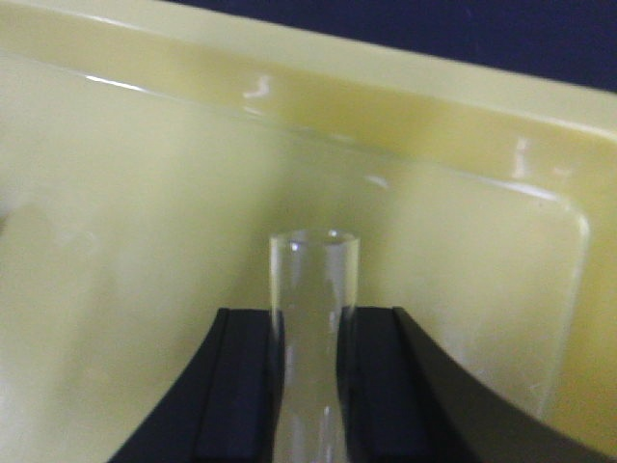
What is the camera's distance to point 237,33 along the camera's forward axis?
171 millimetres

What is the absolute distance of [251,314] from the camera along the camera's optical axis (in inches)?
4.17

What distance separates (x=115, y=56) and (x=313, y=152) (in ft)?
0.30

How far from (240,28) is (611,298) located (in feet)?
0.49

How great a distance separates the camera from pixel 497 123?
0.492ft

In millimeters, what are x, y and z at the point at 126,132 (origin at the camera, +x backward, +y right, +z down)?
(-204, -77, -36)

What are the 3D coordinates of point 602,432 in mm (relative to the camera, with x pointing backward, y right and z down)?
(-132, 81, 59)

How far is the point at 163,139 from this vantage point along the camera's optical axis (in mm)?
201

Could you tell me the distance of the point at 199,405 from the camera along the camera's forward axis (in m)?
0.08

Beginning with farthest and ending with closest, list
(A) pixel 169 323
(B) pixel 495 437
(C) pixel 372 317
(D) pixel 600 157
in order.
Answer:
1. (A) pixel 169 323
2. (D) pixel 600 157
3. (C) pixel 372 317
4. (B) pixel 495 437

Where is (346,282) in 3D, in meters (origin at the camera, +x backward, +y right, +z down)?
(-0.120, 0.010, 0.017)

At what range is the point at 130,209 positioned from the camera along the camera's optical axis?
0.631ft

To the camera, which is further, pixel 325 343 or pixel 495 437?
pixel 325 343

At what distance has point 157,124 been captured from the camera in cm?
20.3

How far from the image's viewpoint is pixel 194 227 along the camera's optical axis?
0.19 metres

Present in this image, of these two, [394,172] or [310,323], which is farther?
[394,172]

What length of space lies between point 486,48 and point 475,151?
53 mm

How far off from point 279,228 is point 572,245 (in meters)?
0.10

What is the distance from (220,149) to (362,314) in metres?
0.11

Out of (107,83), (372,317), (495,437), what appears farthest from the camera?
(107,83)

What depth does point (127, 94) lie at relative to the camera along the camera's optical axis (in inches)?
8.21

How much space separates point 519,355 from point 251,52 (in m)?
0.14
